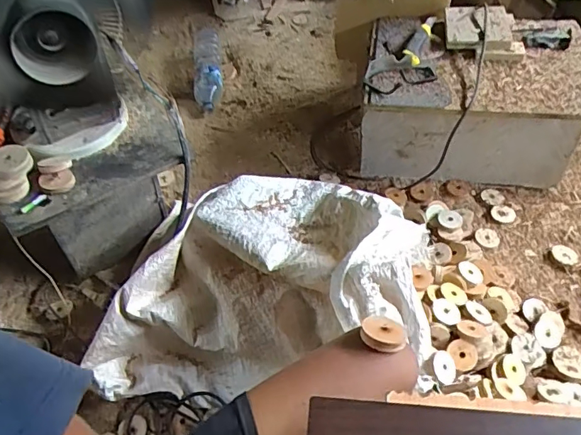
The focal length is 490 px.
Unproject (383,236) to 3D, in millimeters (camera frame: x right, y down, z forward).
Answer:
(156, 32, 817)

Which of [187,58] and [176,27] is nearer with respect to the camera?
[187,58]

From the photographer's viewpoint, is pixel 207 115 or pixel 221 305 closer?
pixel 221 305

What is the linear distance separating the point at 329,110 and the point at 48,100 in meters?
0.982

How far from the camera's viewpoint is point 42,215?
0.784 m

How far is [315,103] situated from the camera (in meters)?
1.504

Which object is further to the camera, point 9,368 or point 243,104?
point 243,104

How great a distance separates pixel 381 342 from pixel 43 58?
55.7 cm

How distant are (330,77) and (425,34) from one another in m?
0.549

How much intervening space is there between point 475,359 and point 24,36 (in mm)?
846

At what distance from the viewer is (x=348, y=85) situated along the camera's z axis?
1.565 m

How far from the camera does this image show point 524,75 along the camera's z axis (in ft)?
3.407

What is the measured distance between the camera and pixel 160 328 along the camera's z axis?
0.925m

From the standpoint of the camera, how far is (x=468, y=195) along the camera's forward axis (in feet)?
3.919

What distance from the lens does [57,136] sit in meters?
0.868

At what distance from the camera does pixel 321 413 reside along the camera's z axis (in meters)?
0.412

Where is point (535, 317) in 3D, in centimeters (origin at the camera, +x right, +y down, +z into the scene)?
(47.9, 19.5, 94.9)

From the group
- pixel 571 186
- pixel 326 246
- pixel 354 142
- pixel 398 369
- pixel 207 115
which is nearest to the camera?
pixel 398 369

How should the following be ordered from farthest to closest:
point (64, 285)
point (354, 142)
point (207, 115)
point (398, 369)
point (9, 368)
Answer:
point (207, 115), point (354, 142), point (64, 285), point (398, 369), point (9, 368)

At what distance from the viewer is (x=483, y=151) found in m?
1.144

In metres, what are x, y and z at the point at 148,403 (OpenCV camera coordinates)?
(-0.266, 0.350, 0.912)

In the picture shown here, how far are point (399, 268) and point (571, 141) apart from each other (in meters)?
0.541

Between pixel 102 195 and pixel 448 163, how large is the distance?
807 millimetres
